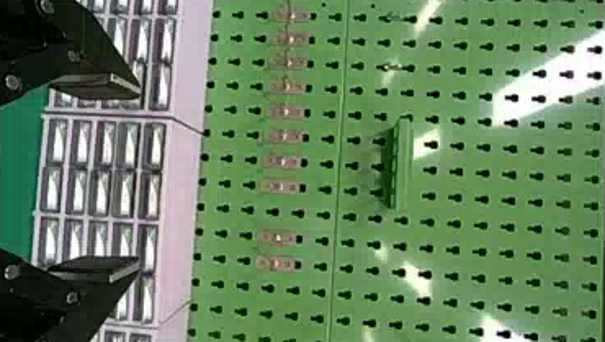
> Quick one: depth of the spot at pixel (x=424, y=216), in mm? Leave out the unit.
678
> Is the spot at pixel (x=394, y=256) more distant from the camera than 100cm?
Nope.
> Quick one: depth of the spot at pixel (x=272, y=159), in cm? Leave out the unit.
69.8
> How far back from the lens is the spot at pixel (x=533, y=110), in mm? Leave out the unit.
683
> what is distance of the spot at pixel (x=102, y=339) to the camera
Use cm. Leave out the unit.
52.9
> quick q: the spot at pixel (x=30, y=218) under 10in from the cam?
Nope.
